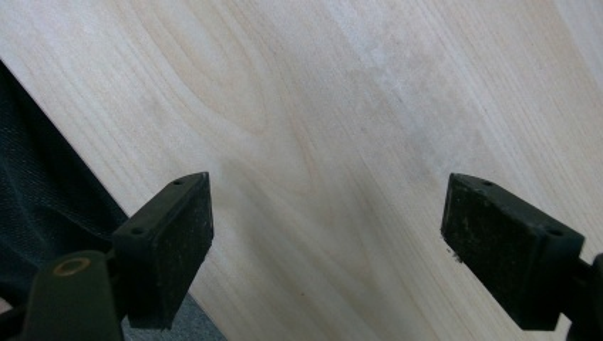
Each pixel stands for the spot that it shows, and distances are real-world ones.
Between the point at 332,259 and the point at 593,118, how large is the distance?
5.05 inches

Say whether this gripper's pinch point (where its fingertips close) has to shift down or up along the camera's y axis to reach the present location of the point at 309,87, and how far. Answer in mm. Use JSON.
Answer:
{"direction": "up", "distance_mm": 38}

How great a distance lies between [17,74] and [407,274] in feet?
0.542

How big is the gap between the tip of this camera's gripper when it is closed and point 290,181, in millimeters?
16

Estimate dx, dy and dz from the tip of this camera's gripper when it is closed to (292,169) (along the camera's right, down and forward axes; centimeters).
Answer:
(-1.2, -0.7, 0.8)

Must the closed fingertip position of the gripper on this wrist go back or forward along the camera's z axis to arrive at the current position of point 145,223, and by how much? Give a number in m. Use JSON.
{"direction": "back", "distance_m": 0.047}

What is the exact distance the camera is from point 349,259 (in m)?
0.128

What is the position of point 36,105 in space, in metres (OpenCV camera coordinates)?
(-0.099, -0.024, 0.115)

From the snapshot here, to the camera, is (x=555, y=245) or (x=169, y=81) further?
(x=169, y=81)

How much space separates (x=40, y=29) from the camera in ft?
0.347

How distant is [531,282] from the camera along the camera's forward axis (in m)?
0.065

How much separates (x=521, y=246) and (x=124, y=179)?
0.124 m

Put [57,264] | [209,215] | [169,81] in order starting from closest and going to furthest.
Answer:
1. [57,264]
2. [209,215]
3. [169,81]

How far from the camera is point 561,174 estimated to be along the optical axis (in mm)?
134

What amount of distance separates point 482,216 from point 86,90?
133mm

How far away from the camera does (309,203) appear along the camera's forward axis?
0.404 feet

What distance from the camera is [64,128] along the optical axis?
0.360ft

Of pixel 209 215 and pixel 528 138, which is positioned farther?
pixel 528 138

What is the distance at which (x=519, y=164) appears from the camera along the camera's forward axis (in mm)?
131

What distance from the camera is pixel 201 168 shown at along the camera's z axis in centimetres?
11.7

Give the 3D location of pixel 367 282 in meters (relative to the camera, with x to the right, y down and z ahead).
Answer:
(0.028, 0.047, 0.130)

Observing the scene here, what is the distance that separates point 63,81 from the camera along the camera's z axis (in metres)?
0.108

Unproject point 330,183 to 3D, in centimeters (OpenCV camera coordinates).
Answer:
(1.2, 0.6, 12.3)

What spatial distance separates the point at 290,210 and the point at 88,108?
8.3 centimetres

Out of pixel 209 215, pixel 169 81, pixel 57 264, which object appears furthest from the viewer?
pixel 169 81

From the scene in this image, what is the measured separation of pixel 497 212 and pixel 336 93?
6.9 centimetres

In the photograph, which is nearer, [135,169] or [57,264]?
[57,264]
